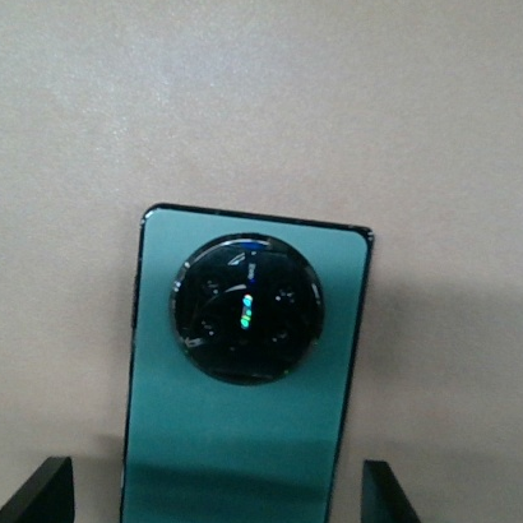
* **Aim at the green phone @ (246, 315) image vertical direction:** up
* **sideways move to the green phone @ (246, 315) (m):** right: 0.008
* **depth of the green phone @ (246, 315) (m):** 0.146
